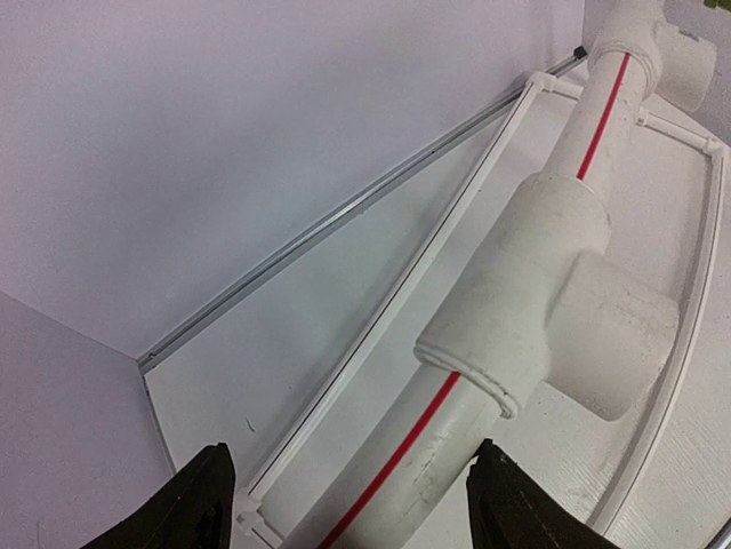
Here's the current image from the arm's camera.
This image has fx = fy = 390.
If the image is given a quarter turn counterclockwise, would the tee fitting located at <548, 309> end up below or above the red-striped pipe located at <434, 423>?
above
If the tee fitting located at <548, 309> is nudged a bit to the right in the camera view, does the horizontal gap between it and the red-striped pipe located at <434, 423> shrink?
no
